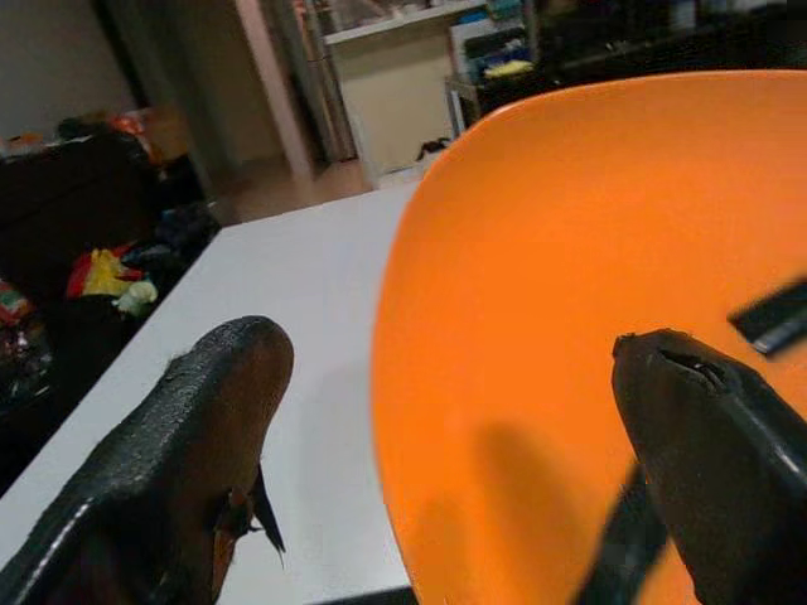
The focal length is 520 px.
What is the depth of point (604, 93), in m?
0.180
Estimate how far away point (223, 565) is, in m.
0.072
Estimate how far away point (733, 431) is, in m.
0.067
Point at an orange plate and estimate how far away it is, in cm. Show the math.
Location: (494, 435)
Edges: (589, 87), (589, 564)
Size in the image = 564 − 87 = 477 px
True size ≈ 15.2 cm
Depth = focal length × true size ÷ size in the image = 520 × 15.2 ÷ 477 = 16.6 cm
